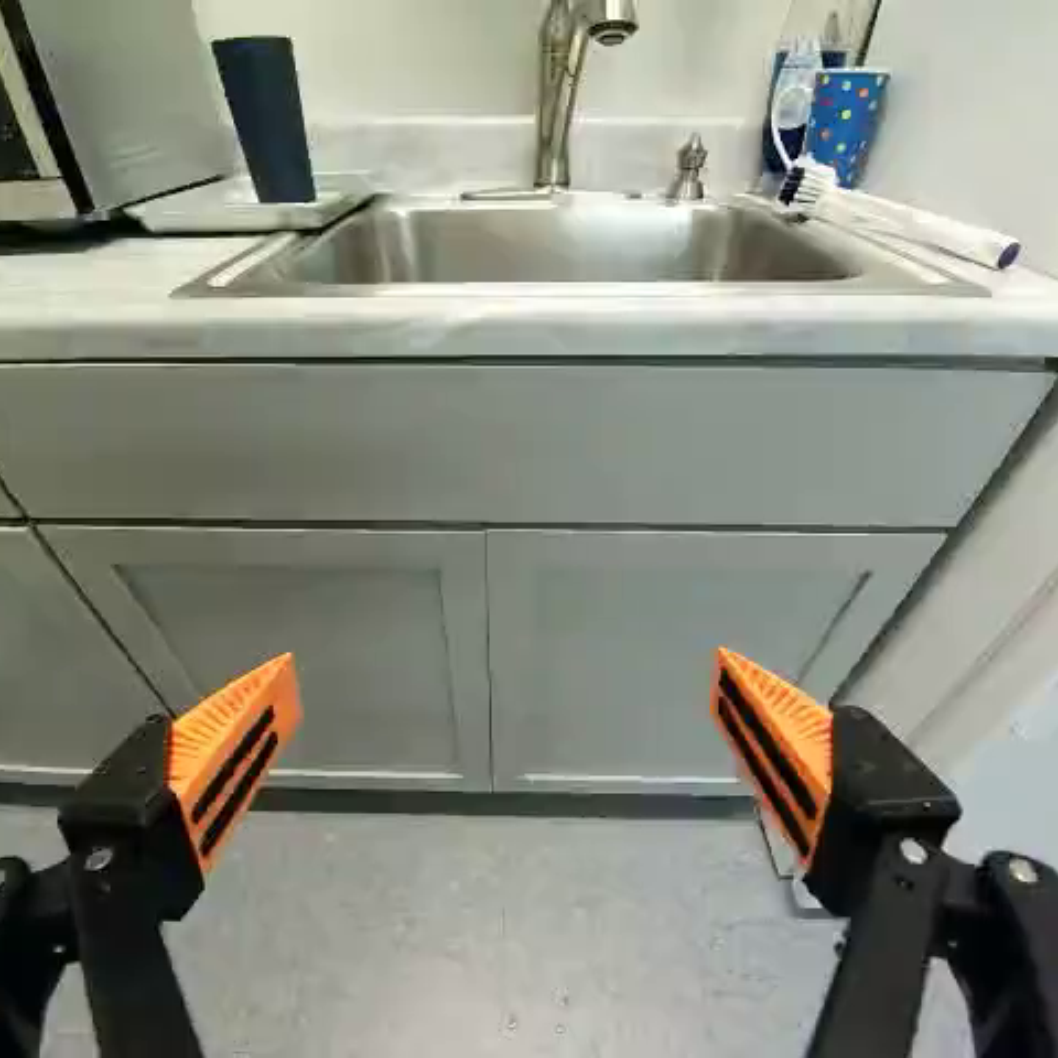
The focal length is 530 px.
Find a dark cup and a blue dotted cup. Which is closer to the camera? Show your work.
Dark cup: pixel (256, 71), depth: about 54.1 cm
Blue dotted cup: pixel (849, 98), depth: about 61.4 cm
Comparison: 54.1 < 61.4
Closer to the camera: dark cup
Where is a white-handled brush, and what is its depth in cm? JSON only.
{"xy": [812, 192], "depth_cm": 57.8}
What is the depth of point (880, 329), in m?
0.376
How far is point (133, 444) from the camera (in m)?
0.453
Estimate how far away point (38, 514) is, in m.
0.509
